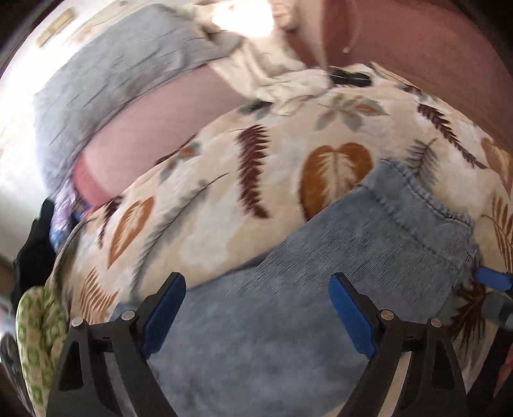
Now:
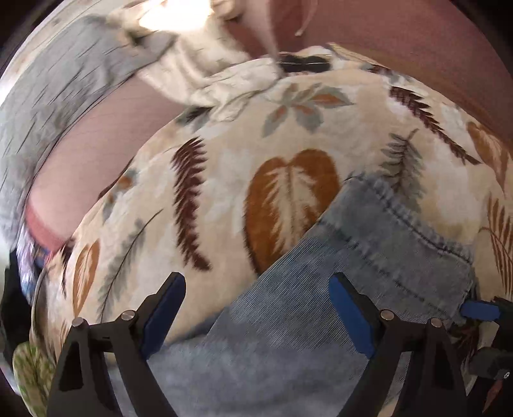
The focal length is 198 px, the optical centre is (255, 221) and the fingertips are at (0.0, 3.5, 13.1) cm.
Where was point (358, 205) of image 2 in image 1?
[385, 178]
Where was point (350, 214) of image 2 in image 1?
[380, 181]
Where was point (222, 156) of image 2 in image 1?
[282, 140]
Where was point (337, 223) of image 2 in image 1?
[370, 186]
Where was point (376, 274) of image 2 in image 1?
[398, 229]
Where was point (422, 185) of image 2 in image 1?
[435, 176]
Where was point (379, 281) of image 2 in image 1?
[400, 234]
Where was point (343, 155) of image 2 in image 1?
[377, 150]
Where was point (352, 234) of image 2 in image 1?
[382, 196]
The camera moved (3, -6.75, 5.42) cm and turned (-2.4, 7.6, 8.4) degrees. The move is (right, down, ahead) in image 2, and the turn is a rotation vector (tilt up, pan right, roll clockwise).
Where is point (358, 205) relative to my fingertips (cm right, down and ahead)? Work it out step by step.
Same point in image 1: (385, 178)
Lens distortion: too large to triangulate
Estimated depth ≈ 15.8 cm
Right of the camera ≈ 9.1 cm
Down from the camera ≈ -1.4 cm
Offset = (right, down, depth) - fingertips = (9.1, -1.4, 15.8) - (0.0, 3.5, 13.1) = (9.1, -4.9, 2.7) cm
If I closed now, would that point be between the fingertips? no
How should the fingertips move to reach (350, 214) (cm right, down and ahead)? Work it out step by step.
Same point in image 1: (380, 181)
Lens distortion: too large to triangulate
Estimated depth ≈ 15.9 cm
Right of the camera ≈ 8.3 cm
Down from the camera ≈ -0.6 cm
Offset = (right, down, depth) - fingertips = (8.3, -0.6, 15.9) - (0.0, 3.5, 13.1) = (8.3, -4.1, 2.8) cm
If I closed now, would that point be between the fingertips? no
